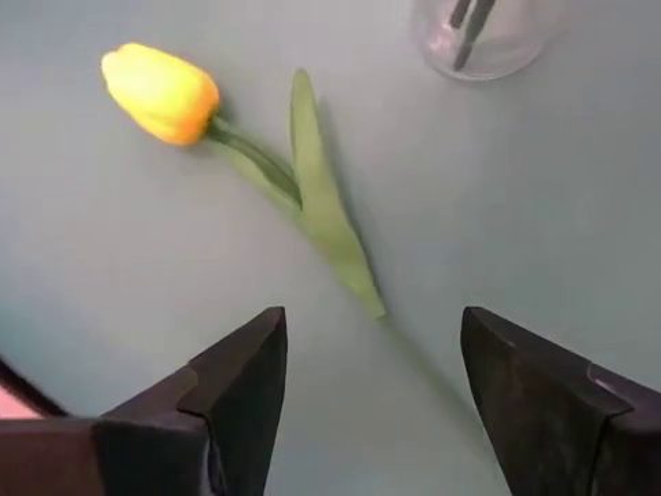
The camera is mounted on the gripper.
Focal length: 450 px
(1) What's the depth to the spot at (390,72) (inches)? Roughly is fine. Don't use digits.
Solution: eight inches
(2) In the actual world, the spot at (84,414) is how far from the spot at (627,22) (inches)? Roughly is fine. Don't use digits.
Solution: twelve inches
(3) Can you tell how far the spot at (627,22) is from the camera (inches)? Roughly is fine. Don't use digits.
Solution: seven inches
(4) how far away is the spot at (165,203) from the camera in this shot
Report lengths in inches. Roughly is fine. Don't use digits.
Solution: eight inches
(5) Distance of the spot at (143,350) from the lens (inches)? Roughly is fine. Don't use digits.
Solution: eight inches
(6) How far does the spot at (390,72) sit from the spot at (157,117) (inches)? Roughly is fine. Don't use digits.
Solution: four inches
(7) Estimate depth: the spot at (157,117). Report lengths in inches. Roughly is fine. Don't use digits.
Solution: seven inches
